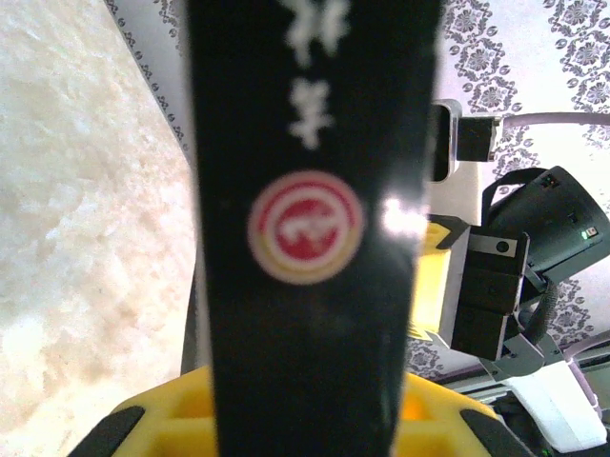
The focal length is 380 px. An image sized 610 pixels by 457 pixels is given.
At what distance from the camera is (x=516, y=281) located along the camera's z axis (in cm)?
18.4

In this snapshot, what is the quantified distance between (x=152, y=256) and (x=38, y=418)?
211 mm

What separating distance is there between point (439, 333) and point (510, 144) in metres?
0.549

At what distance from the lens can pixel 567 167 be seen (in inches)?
23.19

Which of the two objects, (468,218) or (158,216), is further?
(158,216)

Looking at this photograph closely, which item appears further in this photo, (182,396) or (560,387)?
(560,387)

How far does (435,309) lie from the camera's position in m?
0.151

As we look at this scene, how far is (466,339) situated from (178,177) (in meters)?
0.490

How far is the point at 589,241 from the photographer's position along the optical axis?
0.235 m

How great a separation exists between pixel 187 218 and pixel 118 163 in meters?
0.127

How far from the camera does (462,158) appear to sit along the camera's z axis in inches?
7.92

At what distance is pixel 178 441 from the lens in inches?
2.33

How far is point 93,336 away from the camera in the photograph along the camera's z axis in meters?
0.342

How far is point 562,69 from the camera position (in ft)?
1.801

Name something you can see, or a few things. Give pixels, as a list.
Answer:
- red round emblem [305, 228]

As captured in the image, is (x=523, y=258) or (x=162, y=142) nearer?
(x=523, y=258)

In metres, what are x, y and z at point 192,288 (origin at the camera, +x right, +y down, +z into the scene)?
(-0.143, 0.076, 0.504)

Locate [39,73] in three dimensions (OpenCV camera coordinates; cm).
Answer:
(-27.8, -17.0, 39.8)
